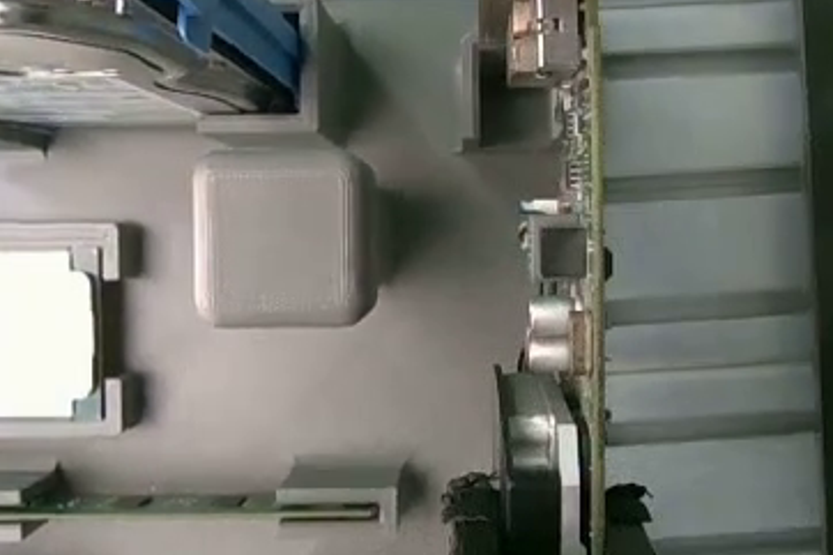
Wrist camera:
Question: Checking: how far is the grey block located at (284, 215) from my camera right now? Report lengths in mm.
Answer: 147 mm

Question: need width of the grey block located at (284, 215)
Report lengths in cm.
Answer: 3.0 cm

